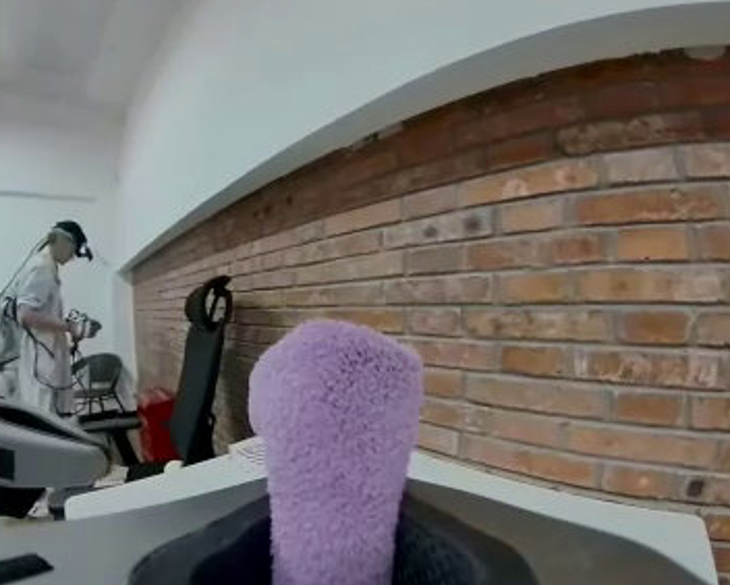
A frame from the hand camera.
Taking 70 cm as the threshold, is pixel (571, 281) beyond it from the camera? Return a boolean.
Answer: False
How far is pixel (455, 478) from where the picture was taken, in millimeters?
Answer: Looking through the camera, pixel (455, 478) is about 498 mm away.
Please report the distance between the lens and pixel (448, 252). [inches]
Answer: Pixel (448, 252) lies at roughly 23.1 in from the camera.
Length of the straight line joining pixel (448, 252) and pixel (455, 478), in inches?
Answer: Measured in 3D, the distance from pixel (448, 252) to pixel (455, 478) is 16.4 in.
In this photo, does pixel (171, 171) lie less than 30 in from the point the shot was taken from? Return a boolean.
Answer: False
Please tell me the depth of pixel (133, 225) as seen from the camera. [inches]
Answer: The camera sees pixel (133, 225) at a depth of 72.2 in.
